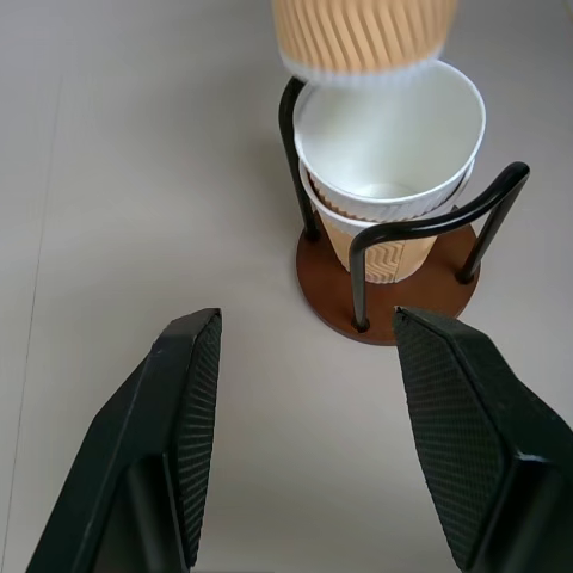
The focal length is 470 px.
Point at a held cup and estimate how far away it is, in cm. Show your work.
Position in the image: (363, 34)
Edge pixels: (278, 44), (443, 44)
Span in pixels = 443 - 278 = 165 px
Actual span ≈ 5.3 cm
Distance from the camera = focal length × actual span / span in pixels = 470 × 5.3 / 165 = 15.1 cm
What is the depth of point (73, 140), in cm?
37.6
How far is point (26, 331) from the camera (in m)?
0.326
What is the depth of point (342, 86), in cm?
15.5
